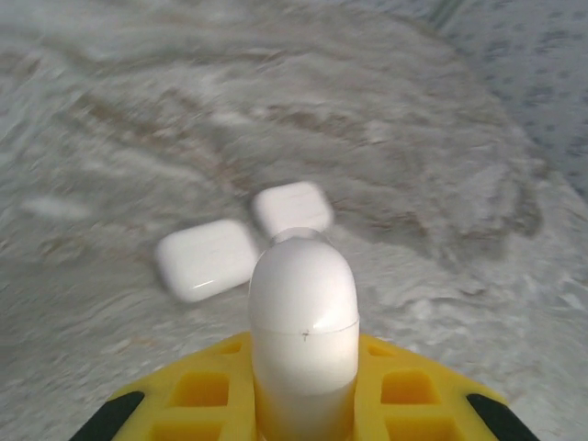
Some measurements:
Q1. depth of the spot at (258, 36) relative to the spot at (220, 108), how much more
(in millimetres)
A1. 83 mm

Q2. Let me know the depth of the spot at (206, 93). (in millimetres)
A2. 316 mm

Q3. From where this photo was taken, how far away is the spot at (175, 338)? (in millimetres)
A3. 205 mm

